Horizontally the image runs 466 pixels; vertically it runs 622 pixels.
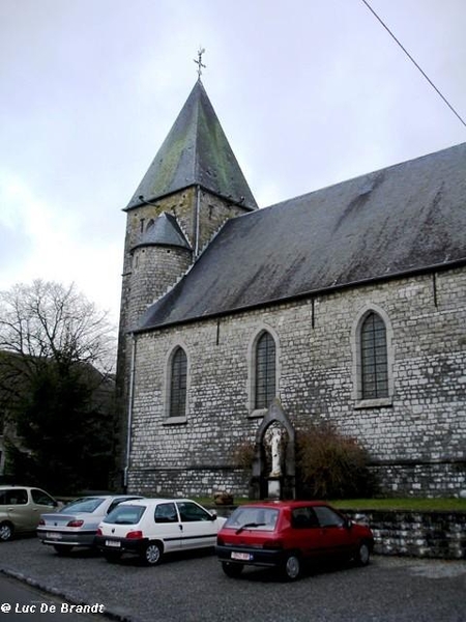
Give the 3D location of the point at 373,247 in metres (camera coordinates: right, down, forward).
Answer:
(4.27, -1.94, 19.70)

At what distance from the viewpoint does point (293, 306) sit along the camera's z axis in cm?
2019

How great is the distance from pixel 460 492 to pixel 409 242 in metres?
7.17

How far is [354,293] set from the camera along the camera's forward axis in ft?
61.6

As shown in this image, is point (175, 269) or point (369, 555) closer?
point (369, 555)

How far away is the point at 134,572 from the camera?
1095 cm

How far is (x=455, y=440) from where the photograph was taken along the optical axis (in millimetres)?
15945

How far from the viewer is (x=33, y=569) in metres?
11.2

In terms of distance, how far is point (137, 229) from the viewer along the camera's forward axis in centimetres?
3094

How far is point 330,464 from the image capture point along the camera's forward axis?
1684 centimetres

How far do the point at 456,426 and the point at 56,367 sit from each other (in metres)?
17.2

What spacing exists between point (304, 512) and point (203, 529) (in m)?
2.98

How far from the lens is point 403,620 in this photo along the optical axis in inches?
290

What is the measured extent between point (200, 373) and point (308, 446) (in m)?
6.08

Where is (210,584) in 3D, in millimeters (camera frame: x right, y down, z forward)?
(-338, 4137, 9805)

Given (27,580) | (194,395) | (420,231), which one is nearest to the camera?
(27,580)

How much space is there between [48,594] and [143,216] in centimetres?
2348

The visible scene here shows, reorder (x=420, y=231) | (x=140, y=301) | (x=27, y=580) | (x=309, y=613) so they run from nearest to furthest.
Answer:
(x=309, y=613)
(x=27, y=580)
(x=420, y=231)
(x=140, y=301)

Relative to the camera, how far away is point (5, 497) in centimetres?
1628

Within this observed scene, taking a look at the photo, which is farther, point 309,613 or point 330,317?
point 330,317

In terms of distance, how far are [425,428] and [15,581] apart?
10.5 metres

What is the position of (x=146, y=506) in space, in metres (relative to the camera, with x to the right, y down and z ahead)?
(-1.62, 3.65, 12.09)

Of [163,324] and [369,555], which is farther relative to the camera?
[163,324]
